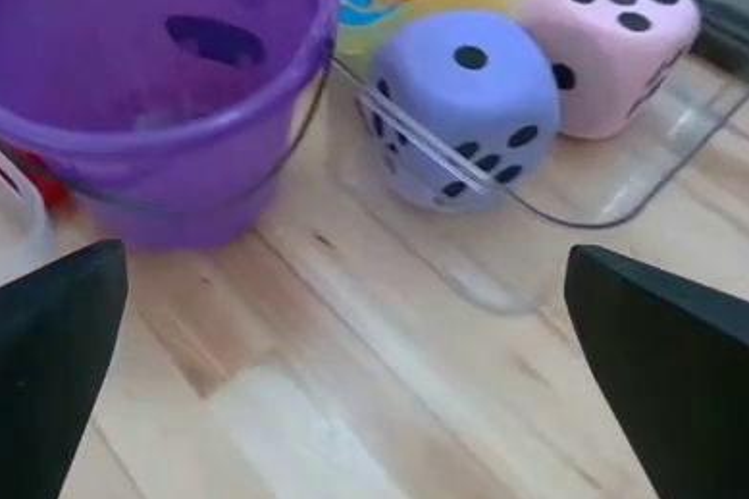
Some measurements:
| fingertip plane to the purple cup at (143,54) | 27 centimeters. |
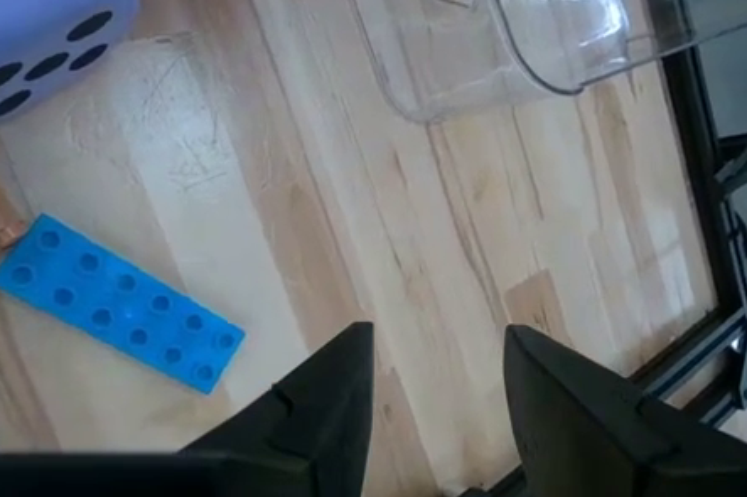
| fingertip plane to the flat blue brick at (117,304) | 11 centimeters. |
